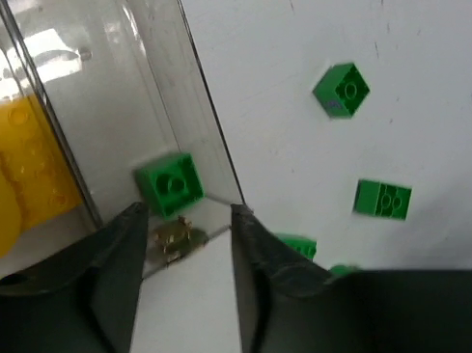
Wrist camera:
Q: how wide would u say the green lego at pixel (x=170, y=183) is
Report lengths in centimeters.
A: My estimate is 3.8 cm.
